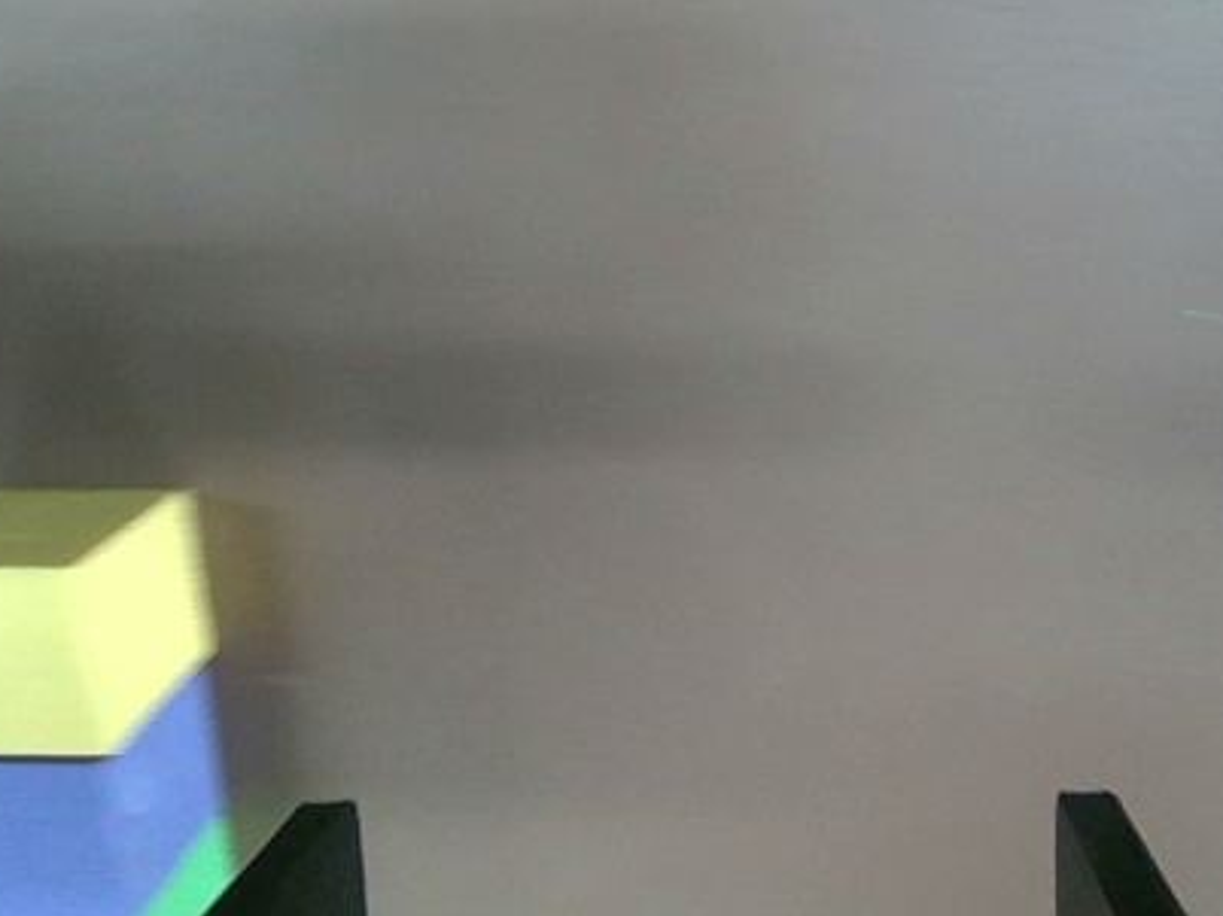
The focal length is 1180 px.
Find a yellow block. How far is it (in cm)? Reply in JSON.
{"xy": [41, 619], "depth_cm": 33.0}
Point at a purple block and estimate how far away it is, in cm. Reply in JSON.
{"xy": [34, 841], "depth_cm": 35.3}
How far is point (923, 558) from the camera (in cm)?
38.6
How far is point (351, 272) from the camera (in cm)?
36.0
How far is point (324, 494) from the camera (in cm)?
38.2
